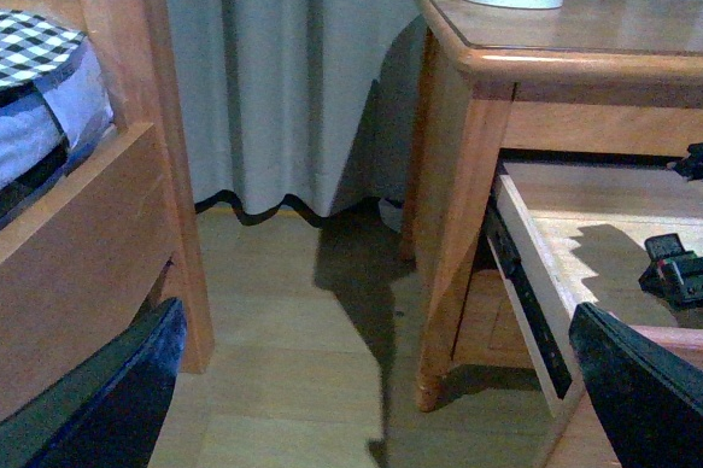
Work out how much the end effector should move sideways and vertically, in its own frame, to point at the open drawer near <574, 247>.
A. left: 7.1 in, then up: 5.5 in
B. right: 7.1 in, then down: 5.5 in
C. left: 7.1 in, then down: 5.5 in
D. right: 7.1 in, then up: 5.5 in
B.
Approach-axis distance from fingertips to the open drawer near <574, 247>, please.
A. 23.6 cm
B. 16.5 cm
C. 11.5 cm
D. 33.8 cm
A.
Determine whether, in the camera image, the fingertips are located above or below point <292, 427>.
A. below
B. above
B.
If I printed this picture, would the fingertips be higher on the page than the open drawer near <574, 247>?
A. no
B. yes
A.
